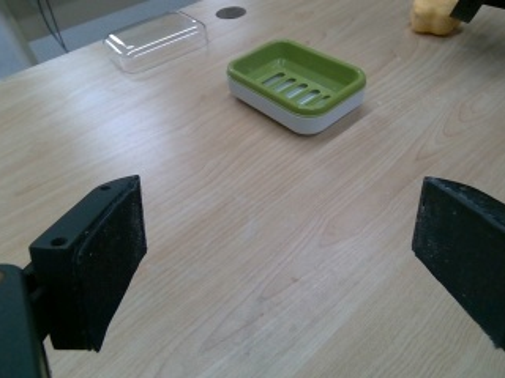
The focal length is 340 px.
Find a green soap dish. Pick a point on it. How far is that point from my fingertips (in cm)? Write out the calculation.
Where the fingertips would meet: pixel (275, 208), depth ≈ 11.2 cm
Green soap dish: pixel (303, 87), depth ≈ 38.0 cm
Forward = object depth - fingertip depth = 38.0 - 11.2 = 26.8 cm
Right of the fingertips ≈ 5.7 cm
Down from the fingertips ≈ -11.9 cm
Total distance = sqrt(forward^2 + right^2 + down^2) = sqrt(26.8^2 + 5.7^2 + (-11.9)^2) = 29.9 cm
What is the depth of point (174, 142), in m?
0.355
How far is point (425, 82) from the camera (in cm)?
38.5
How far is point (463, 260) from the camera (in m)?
0.081
